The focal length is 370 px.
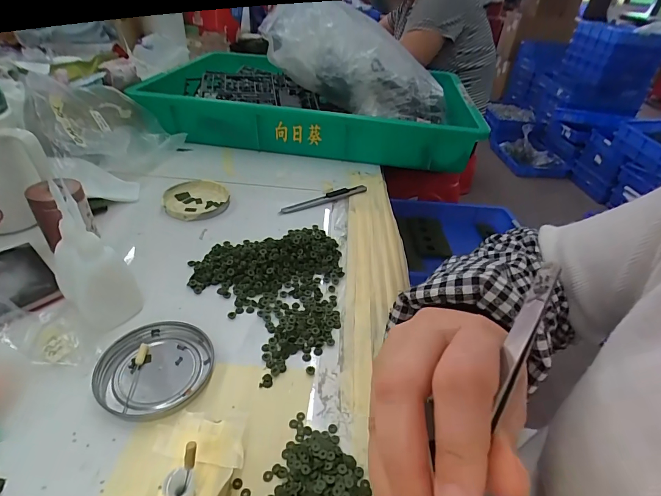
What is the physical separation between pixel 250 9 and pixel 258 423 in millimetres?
1484

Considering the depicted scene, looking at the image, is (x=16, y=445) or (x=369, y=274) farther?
(x=369, y=274)

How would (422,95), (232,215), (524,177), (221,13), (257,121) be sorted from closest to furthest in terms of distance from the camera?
(232,215), (257,121), (422,95), (221,13), (524,177)

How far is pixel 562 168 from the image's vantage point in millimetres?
2416

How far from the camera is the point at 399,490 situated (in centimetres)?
12.9

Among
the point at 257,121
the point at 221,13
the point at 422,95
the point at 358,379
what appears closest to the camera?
the point at 358,379

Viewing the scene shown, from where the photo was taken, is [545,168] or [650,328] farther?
[545,168]

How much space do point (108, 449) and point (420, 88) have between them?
2.140ft

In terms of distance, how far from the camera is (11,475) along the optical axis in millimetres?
217

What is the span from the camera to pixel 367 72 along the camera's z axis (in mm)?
623

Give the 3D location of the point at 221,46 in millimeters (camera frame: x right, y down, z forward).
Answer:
(-349, -642, 1183)

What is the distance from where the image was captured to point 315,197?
1.609 ft

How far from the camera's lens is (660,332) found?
20.3 cm

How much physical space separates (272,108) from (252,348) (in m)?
0.369

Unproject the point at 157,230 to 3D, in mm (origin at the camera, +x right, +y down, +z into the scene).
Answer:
(-197, -20, 422)

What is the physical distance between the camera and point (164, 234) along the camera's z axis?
1.377 ft

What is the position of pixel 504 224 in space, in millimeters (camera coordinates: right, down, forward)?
(578, -76, 1225)

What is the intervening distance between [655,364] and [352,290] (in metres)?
0.222

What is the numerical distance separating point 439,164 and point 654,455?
1.492 feet

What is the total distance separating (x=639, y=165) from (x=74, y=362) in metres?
2.542

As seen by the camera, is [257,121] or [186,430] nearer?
[186,430]

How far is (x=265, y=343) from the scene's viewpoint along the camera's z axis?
30.4 centimetres

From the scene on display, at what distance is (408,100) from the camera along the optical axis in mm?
635
